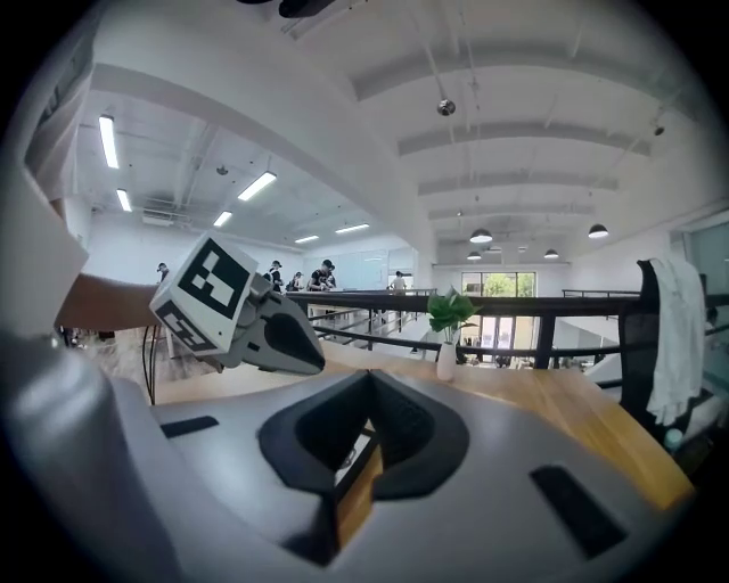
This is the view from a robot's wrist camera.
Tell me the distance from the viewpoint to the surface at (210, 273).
10.5 centimeters
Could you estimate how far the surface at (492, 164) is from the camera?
266.8 centimeters
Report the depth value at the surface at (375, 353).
74.5 centimeters
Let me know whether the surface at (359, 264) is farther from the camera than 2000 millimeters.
yes
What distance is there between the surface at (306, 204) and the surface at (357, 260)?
228.7 centimeters
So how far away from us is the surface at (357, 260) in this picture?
533.2 centimeters
